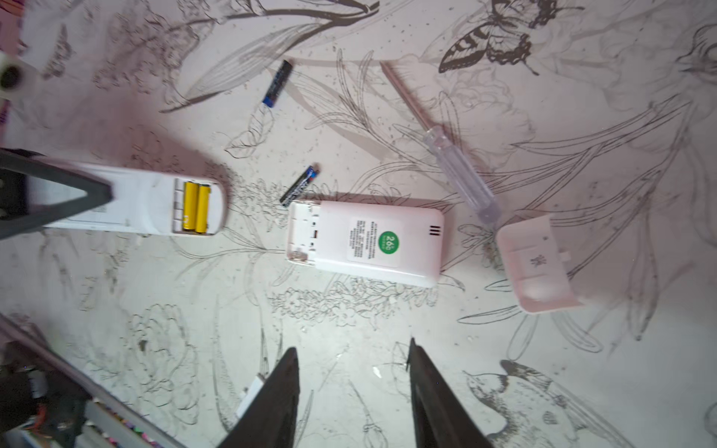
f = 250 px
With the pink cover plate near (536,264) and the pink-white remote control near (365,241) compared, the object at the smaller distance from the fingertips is the pink-white remote control.
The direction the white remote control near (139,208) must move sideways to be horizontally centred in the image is right.
